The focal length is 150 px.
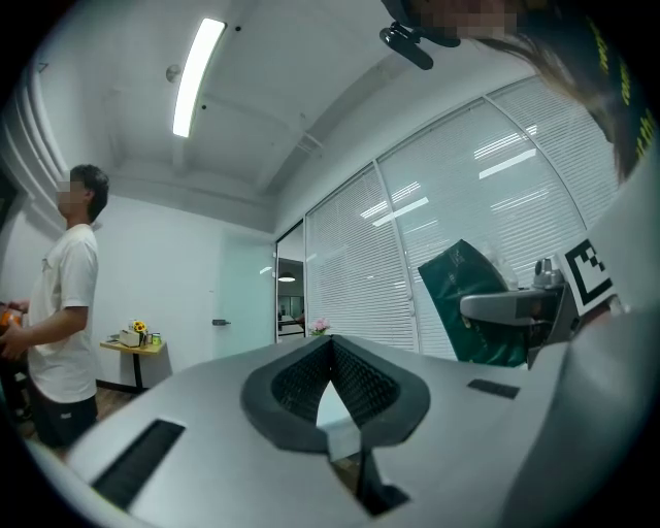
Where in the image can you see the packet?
(459, 270)

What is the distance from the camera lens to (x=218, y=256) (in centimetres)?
197.0

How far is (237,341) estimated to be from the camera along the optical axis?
6.004 ft

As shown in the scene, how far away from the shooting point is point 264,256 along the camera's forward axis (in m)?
2.47

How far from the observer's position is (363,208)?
133.9 cm

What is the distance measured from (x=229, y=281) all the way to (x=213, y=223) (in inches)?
36.59

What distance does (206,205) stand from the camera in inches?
80.64

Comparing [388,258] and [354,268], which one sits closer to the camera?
[388,258]

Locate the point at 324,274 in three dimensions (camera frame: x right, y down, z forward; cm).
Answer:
(-5.9, 12.8, 156.8)

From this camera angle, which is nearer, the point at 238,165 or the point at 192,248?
the point at 192,248

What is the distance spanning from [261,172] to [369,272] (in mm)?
2635

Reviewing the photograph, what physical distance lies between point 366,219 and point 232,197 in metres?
2.45

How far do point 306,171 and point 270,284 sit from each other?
189.9 cm

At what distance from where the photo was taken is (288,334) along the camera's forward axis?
254.9cm

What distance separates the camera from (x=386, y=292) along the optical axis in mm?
1046

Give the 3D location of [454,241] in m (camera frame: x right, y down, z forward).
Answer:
(0.720, -0.119, 0.761)

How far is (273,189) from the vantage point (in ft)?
9.63

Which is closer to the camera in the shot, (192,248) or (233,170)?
(192,248)
